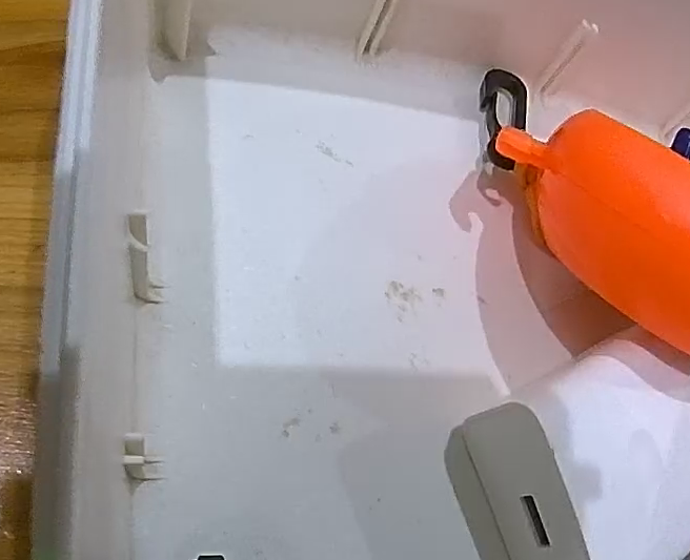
which one closer to camera, the point at [2, 286] or the point at [28, 34]? Reply in plain English.

That's the point at [2, 286].

i need the depth for the orange oval plastic case near [667, 247]
(Unit: m) Reply in plain English. Answer 'None' if you can't see it.

About 0.120 m from the camera.

Depth to the point at [188, 436], please. (Unit: m) Reply in plain English.

About 0.126 m.

